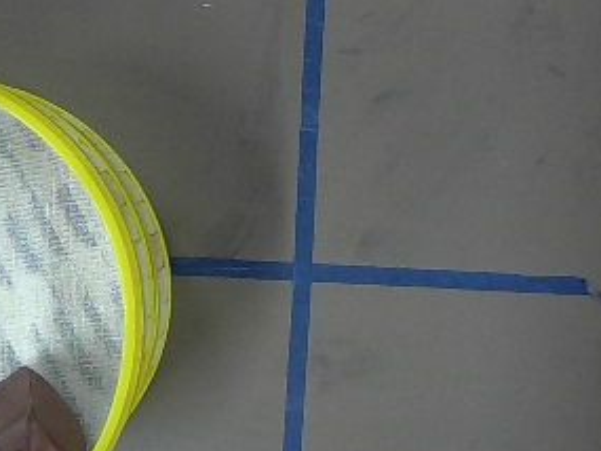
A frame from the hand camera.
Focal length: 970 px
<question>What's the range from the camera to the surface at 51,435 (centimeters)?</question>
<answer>It's about 40.3cm away.</answer>
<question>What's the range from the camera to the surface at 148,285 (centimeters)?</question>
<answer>It's about 43.2cm away.</answer>
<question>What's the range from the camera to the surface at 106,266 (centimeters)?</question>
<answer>It's about 43.7cm away.</answer>
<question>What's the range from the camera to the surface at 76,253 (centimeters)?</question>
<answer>It's about 43.7cm away.</answer>
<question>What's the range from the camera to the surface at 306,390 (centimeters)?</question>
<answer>It's about 53.0cm away.</answer>
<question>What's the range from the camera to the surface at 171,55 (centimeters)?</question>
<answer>It's about 51.8cm away.</answer>
